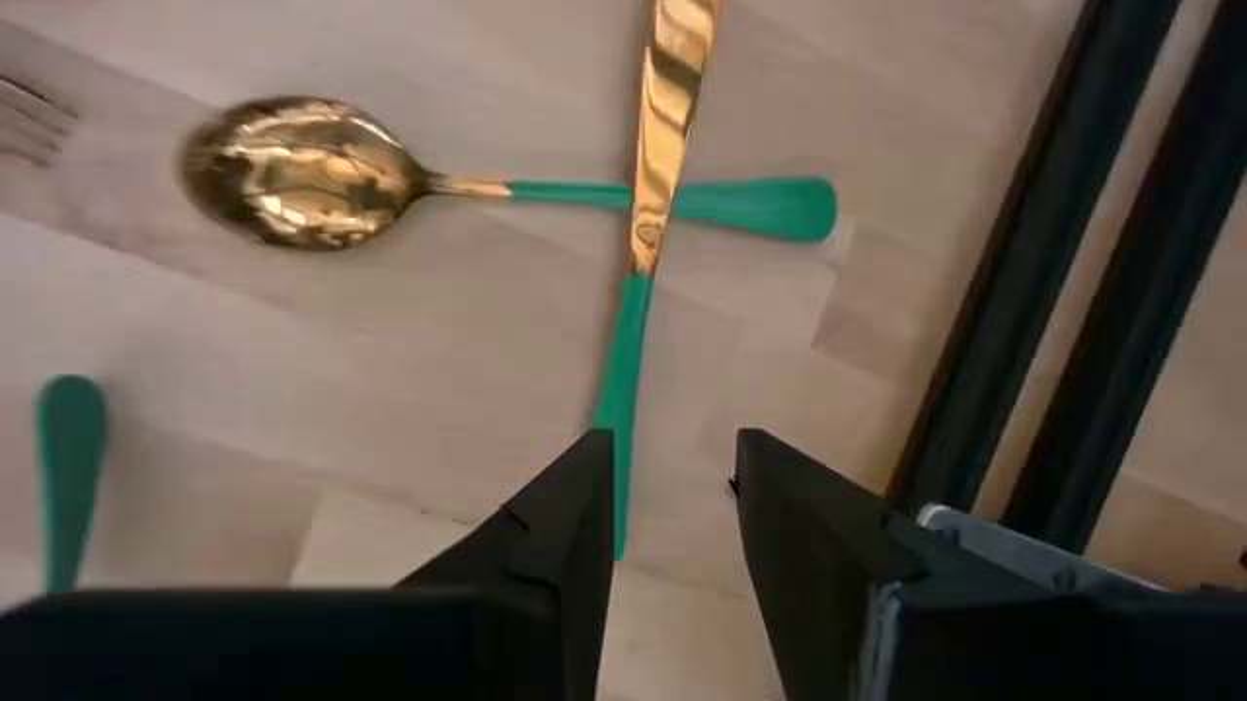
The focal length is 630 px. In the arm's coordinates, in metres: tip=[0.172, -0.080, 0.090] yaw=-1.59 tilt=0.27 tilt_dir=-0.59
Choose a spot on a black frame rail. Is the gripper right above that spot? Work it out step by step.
Black frame rail: at (1033, 261)
Where the gripper would land: (606, 359)
Gap right in the image ≈ 0.156 m
Gap up in the image ≈ 0.034 m
Image right, in the arm's axes = (cos(yaw), sin(yaw)) = (cos(-1.59), sin(-1.59)) = (-0.019, -1.000)
Image up, in the arm's axes = (-sin(yaw), cos(yaw)) = (1.000, -0.019)
Move = gap right × image right + gap up × image up = 0.156 × (-0.019, -1.000) + 0.034 × (1.000, -0.019) = (0.031, -0.157) m
New position = tip + move = (0.172, -0.080) + (0.031, -0.157) = (0.203, -0.237) m
Distance to move = √(0.031² + (-0.157)²) = 0.160 m
Lined up (within 0.02 m)? 0.160 ≥ 0.02, so no
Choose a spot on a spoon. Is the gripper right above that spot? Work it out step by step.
Spoon: at (312, 174)
Where the gripper would land: (606, 359)
Gap right in the image ≈ -0.087 m
Gap up in the image ≈ 0.058 m
Image right, in the arm's axes = (cos(yaw), sin(yaw)) = (cos(-1.59), sin(-1.59)) = (-0.019, -1.000)
Image up, in the arm's axes = (-sin(yaw), cos(yaw)) = (1.000, -0.019)
Move = gap right × image right + gap up × image up = -0.087 × (-0.019, -1.000) + 0.058 × (1.000, -0.019) = (0.060, 0.086) m
New position = tip + move = (0.172, -0.080) + (0.060, 0.086) = (0.232, 0.006) m
Distance to move = √(0.060² + 0.086²) = 0.105 m
Lined up (within 0.02 m)? 0.105 ≥ 0.02, so no
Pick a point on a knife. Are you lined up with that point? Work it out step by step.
Knife: at (649, 195)
Where the gripper would land: (606, 359)
Gap right in the image ≈ 0.014 m
Gap up in the image ≈ 0.054 m
Image right, in the arm's axes = (cos(yaw), sin(yaw)) = (cos(-1.59), sin(-1.59)) = (-0.019, -1.000)
Image up, in the arm's axes = (-sin(yaw), cos(yaw)) = (1.000, -0.019)
Move = gap right × image right + gap up × image up = 0.014 × (-0.019, -1.000) + 0.054 × (1.000, -0.019) = (0.054, -0.015) m
New position = tip + move = (0.172, -0.080) + (0.054, -0.015) = (0.226, -0.095) m
Distance to move = √(0.054² + (-0.015)²) = 0.056 m
Lined up (within 0.02 m)? 0.056 ≥ 0.02, so no
